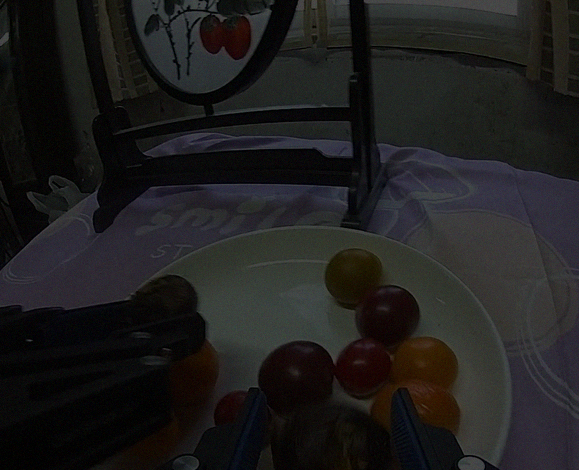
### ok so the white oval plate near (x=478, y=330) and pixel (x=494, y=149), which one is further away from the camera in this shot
pixel (x=494, y=149)

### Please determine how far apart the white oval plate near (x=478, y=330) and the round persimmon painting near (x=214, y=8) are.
14.0 in

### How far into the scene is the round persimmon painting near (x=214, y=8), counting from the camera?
11.7 in

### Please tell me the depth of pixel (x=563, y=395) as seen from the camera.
5.9 in

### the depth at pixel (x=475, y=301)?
7.7 in

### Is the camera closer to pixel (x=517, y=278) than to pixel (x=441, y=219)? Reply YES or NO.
YES

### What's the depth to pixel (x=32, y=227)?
58.0 in

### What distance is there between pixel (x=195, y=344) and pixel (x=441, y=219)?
10.1 in

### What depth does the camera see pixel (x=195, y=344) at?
6.0 in

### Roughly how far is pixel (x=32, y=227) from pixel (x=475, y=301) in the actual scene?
75.2 in

